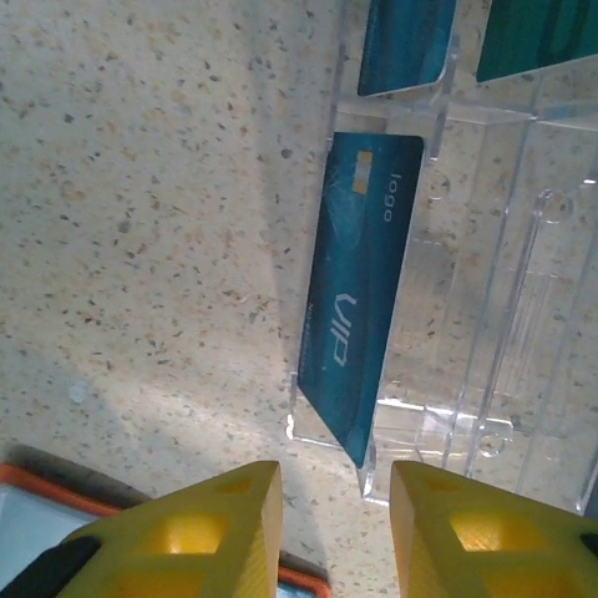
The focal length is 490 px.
Query: If this photo were mirrored top-to-bottom, would the teal card at <557, 31> appear on the right or left of the blue VIP credit card at <358, 312>? Return JSON.
Result: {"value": "right"}
Query: To avoid crossing, the arm entering from the image's left edge should take which object, the teal card at <557, 31> or the blue VIP credit card at <358, 312>? Return JSON.
Result: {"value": "the blue VIP credit card"}
Query: If the image is covered over from the top downward, is the blue VIP credit card at <358, 312> hidden before the teal card at <557, 31>? Return JSON.
Result: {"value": "no"}
